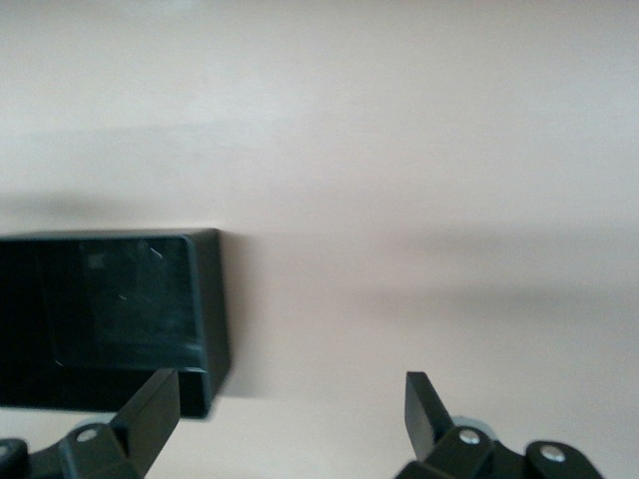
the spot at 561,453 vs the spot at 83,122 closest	The spot at 561,453
